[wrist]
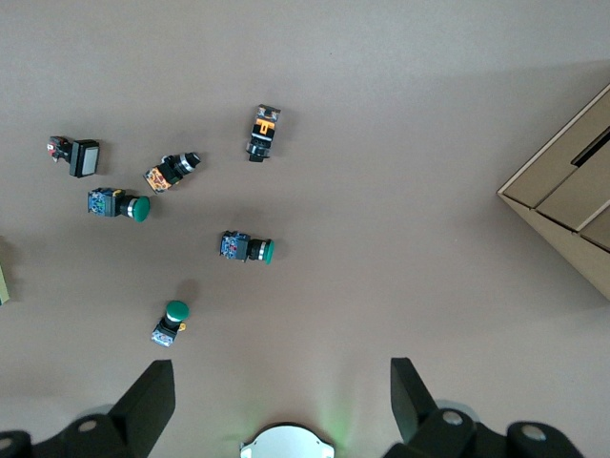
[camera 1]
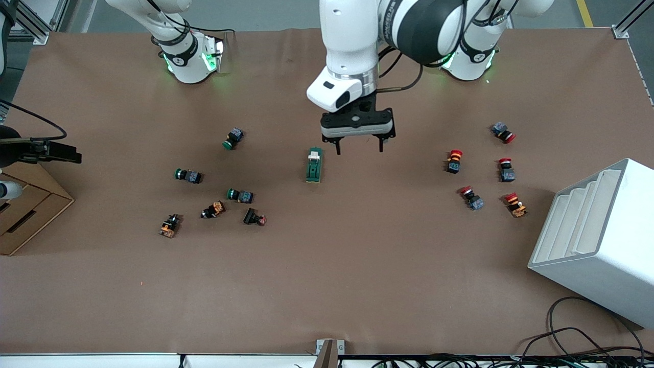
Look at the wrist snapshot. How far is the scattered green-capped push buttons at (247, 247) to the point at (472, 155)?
around 35.8 cm
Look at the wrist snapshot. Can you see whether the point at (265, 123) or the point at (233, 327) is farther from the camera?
the point at (233, 327)
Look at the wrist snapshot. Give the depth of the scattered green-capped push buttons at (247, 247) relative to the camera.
around 55.7 cm
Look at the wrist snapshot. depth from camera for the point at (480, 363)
around 67.4 cm
